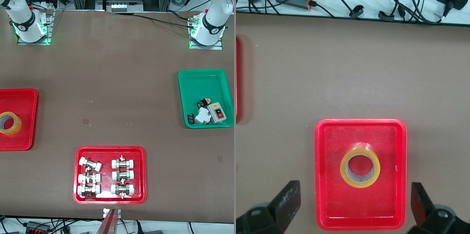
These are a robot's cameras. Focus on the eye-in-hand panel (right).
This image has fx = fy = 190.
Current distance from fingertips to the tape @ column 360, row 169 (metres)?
0.425 m
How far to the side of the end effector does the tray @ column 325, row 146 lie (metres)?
0.120 m left
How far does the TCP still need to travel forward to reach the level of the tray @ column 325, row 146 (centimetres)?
40.2 cm
